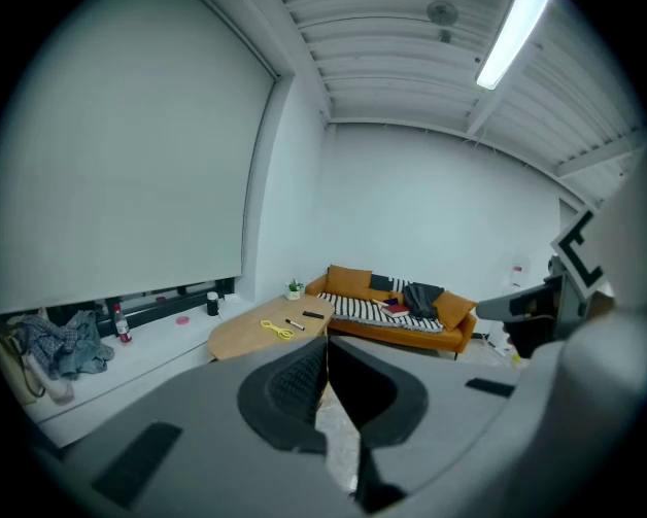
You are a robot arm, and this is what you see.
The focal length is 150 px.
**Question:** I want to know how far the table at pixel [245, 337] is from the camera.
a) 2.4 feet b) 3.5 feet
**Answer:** a) 2.4 feet

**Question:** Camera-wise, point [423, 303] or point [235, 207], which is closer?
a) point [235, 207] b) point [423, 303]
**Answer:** a) point [235, 207]

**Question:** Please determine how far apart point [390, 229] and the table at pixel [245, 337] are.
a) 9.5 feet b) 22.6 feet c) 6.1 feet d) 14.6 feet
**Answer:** c) 6.1 feet

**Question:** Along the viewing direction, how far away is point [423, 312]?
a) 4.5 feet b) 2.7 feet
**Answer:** a) 4.5 feet

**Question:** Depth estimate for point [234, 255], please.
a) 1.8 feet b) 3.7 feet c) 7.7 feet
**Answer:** b) 3.7 feet

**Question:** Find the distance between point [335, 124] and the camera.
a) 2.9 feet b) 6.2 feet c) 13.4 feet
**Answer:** b) 6.2 feet

